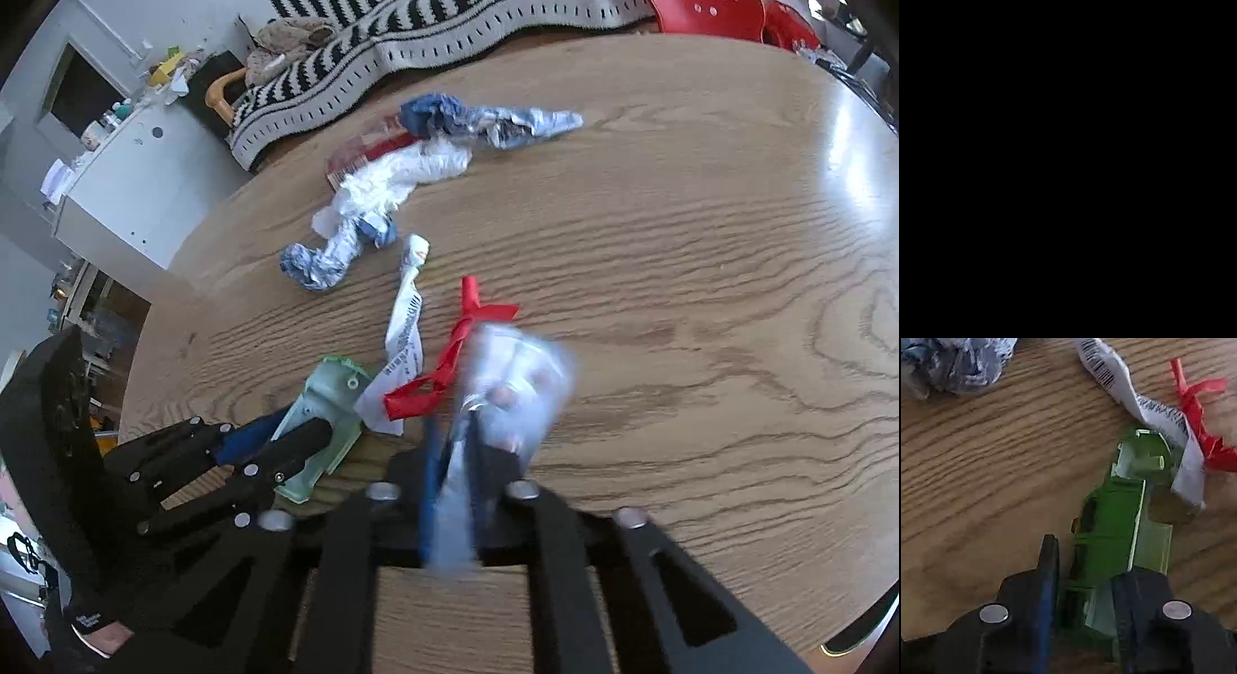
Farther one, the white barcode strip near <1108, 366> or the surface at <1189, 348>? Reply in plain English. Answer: Between the white barcode strip near <1108, 366> and the surface at <1189, 348>, the one lying at greater depth is the surface at <1189, 348>.
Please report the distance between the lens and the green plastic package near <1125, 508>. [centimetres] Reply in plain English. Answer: From the look of it, the green plastic package near <1125, 508> is 11.7 cm from the camera.
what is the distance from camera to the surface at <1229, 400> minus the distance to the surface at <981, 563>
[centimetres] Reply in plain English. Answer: The difference in camera distance, the surface at <1229, 400> minus the surface at <981, 563>, is 4.6 cm.
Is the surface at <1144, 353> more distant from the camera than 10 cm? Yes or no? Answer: Yes.
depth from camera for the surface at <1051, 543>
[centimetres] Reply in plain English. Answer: Measured from the camera, the surface at <1051, 543> is 11.6 cm away.
